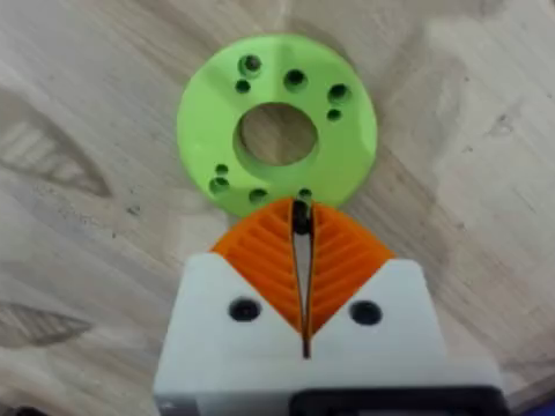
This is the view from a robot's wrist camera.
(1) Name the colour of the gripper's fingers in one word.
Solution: Orange
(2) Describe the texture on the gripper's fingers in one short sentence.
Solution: The fingers have a series of slanted parallel ridges.
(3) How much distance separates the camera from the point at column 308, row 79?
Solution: 18.5 cm
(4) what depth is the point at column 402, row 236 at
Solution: 23.0 cm
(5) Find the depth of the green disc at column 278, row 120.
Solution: 19.8 cm
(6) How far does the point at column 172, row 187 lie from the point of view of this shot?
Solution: 22.1 cm
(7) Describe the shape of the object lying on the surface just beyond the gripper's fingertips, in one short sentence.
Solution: It is a round, flat ring with a large circular hole in the middle.
